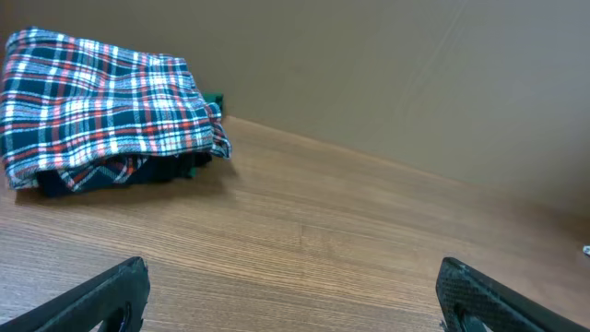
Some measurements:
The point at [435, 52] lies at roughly 53.6 centimetres from the camera.
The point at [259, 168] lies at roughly 47.1 centimetres from the camera.
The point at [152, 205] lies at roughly 33.4 centimetres from the camera.
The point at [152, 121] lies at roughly 32.5 centimetres from the camera.
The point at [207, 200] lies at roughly 36.9 centimetres from the camera.
